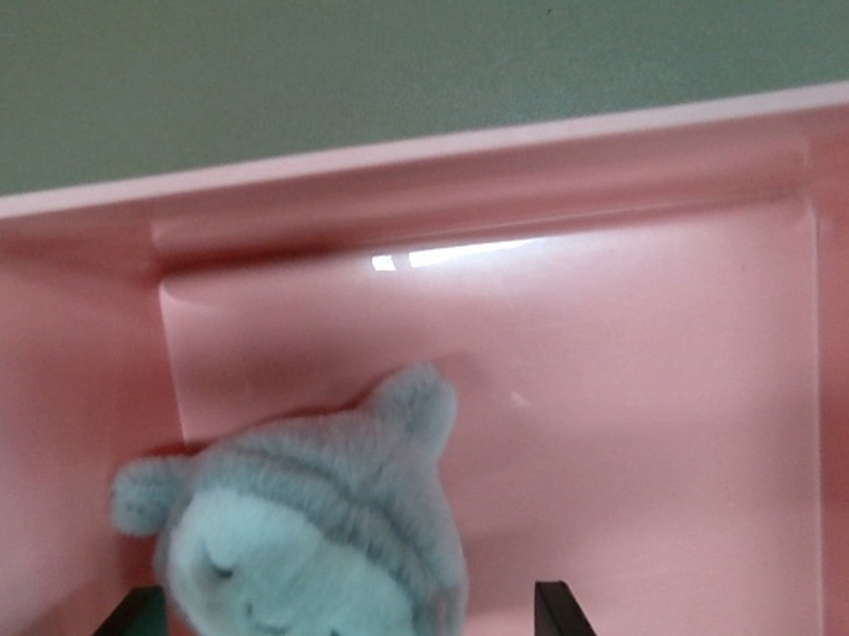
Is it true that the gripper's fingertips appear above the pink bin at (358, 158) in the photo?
No.
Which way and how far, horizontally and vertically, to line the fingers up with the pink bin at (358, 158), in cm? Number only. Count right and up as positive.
[0.5, 10.2]
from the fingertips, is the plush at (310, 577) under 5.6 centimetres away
Yes.
